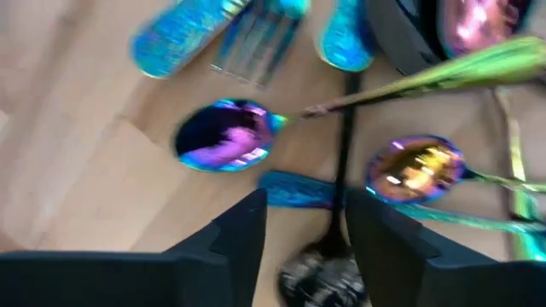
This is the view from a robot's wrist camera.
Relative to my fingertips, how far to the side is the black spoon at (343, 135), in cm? 1.8 cm to the right
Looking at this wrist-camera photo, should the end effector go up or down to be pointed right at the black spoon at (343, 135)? up
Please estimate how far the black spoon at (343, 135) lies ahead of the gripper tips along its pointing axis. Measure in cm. 1.6 cm
